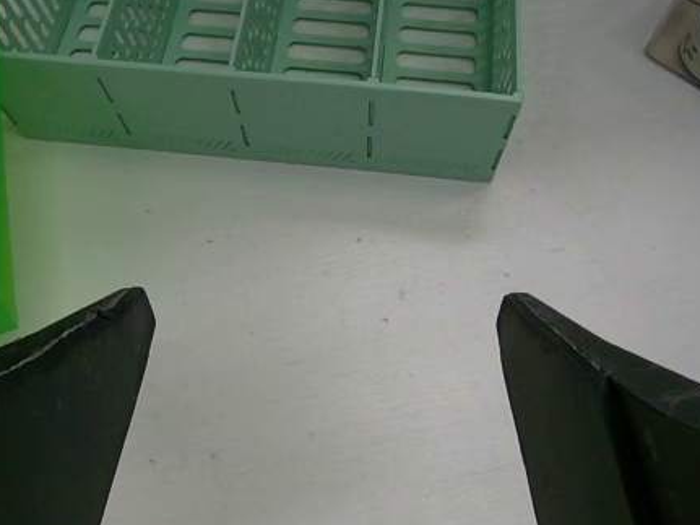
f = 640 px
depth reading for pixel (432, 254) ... 16 inches
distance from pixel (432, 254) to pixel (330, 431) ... 5 inches
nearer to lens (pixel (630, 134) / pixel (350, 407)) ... pixel (350, 407)
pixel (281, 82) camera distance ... 14 inches
